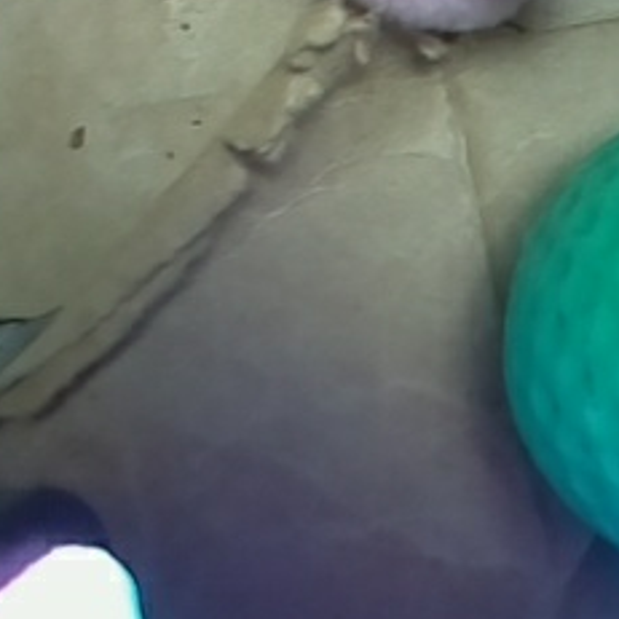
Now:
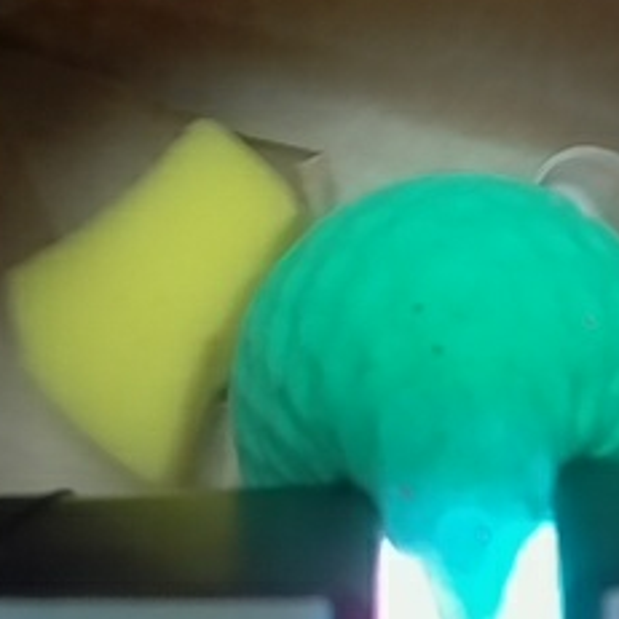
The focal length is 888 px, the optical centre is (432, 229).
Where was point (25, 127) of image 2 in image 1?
out of view
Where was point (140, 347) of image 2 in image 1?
out of view
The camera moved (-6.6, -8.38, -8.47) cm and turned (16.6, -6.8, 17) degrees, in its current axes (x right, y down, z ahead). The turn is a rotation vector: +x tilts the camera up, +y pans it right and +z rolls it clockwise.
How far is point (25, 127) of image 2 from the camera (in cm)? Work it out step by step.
Match in image 1: out of view, so can't triangulate
Estimated depth ≈ 19.2 cm
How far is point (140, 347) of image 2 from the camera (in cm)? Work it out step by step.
Match in image 1: out of view, so can't triangulate
Estimated depth ≈ 15.1 cm
